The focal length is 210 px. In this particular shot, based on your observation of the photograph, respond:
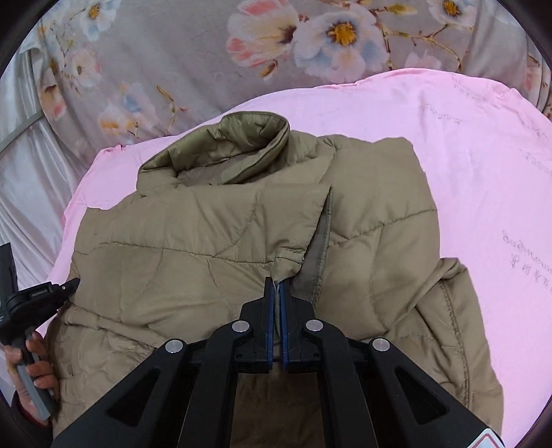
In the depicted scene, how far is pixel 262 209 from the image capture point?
14.6 centimetres

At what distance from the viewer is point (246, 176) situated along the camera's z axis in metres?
0.226

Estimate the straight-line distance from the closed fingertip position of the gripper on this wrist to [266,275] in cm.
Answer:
1.2

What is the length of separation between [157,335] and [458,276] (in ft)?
0.658

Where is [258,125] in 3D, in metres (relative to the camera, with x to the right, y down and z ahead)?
(-0.022, -0.125, 0.232)

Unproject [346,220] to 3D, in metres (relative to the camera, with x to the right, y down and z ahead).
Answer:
(0.045, -0.007, 0.133)

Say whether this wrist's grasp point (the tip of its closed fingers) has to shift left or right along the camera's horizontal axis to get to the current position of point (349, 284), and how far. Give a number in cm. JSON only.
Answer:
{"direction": "right", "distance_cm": 3.8}

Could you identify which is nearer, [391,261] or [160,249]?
[391,261]

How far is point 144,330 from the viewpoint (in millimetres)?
122

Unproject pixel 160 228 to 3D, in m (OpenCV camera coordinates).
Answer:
(-0.097, -0.002, 0.161)

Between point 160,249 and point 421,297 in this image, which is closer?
point 421,297

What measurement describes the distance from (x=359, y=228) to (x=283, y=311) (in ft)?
0.237

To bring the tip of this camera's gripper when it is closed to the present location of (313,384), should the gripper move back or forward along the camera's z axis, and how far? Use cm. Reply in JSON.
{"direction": "back", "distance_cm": 4.7}

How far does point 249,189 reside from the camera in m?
0.160

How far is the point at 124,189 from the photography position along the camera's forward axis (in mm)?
410

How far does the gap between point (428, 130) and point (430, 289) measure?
0.257 m

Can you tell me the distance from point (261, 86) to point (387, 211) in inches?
18.77

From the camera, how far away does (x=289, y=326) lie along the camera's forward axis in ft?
0.258

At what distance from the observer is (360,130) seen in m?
0.262

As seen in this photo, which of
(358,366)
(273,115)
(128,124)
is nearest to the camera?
(358,366)

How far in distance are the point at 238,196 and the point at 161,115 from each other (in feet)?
1.816

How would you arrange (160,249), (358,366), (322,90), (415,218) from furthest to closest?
1. (322,90)
2. (160,249)
3. (415,218)
4. (358,366)

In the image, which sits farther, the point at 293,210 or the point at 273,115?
the point at 273,115

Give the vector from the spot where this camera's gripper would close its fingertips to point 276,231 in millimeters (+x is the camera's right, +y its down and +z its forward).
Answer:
(-2, -37, 4)

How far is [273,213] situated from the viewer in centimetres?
14.1

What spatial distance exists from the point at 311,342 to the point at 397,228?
8.6cm

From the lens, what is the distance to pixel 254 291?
126 millimetres
